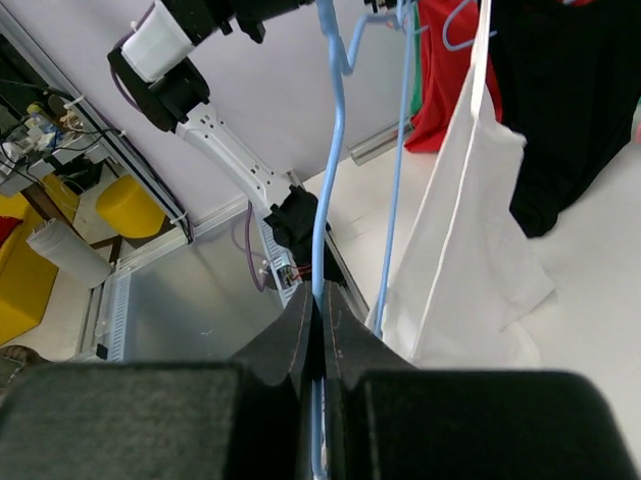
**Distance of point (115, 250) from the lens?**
2.577 meters

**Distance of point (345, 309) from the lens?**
0.113 meters

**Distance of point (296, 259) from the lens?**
0.718 meters

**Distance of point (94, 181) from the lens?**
3.235 meters

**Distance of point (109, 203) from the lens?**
2.171 meters

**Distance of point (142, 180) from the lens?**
0.855 meters

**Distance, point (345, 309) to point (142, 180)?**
0.851 meters

